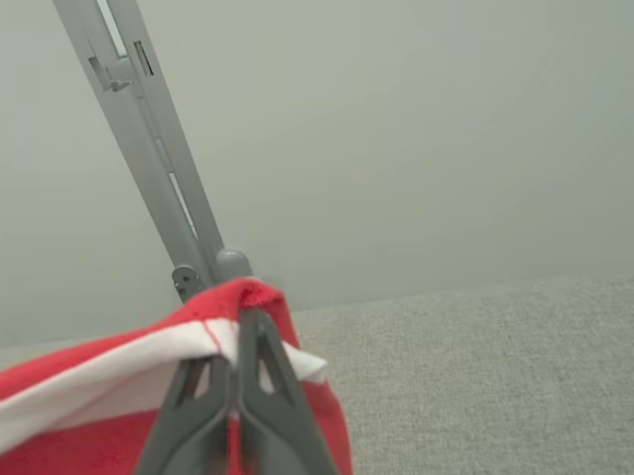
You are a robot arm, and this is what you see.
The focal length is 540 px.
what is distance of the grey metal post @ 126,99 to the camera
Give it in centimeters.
The grey metal post @ 126,99 sits about 48.1 cm away.
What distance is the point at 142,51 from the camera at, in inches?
Estimated at 18.2 in.
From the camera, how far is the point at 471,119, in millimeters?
About 513 mm.
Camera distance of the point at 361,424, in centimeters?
It's 25.2 cm away.
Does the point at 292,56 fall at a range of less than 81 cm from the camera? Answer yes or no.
yes
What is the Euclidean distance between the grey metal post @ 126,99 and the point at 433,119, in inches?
Close to 10.8 in.
